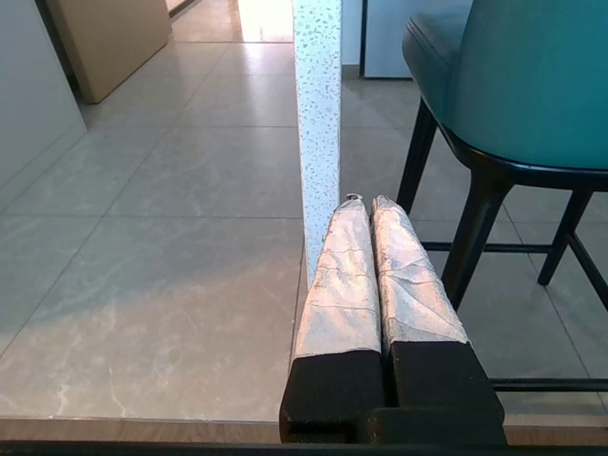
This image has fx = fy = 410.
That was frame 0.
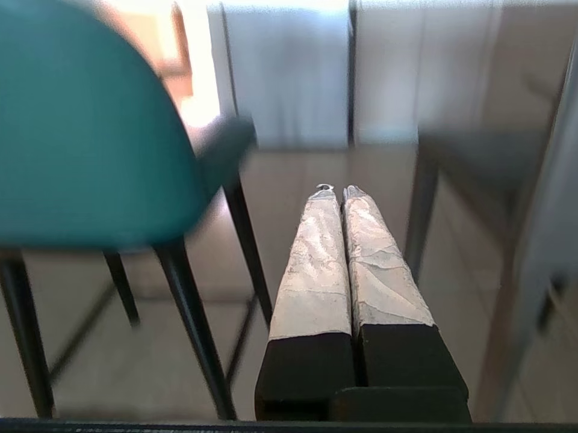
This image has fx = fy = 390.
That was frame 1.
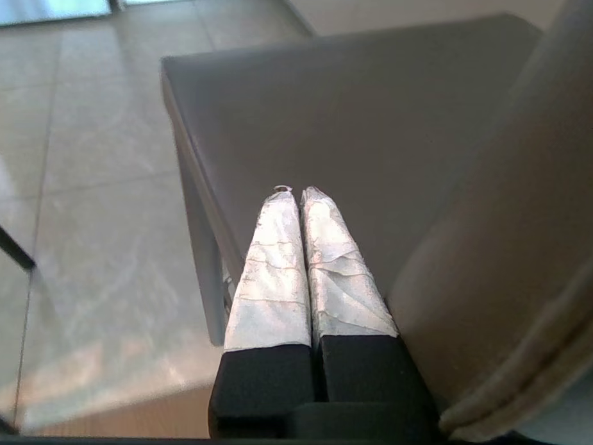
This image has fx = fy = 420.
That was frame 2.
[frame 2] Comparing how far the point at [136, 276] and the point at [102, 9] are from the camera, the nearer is the point at [136, 276].
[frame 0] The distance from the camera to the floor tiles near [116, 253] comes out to 1162 mm.
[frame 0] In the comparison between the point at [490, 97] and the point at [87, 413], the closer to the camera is the point at [490, 97].
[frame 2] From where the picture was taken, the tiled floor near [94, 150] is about 1161 mm away.
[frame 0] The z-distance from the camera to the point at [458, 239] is 518 mm.
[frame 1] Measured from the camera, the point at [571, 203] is 388 mm away.
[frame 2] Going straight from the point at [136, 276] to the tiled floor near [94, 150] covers 484 mm.
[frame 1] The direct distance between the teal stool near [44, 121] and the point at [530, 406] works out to 1040 mm.
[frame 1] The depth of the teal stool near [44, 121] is 392 mm.
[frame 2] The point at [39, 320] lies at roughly 804 mm from the camera.
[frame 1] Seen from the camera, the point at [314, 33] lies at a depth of 1940 mm.
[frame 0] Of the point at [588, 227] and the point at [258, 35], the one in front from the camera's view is the point at [588, 227].
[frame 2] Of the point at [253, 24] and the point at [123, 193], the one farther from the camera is the point at [253, 24].
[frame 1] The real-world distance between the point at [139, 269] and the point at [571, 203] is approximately 1269 mm.
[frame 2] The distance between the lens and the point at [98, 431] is 685 mm.
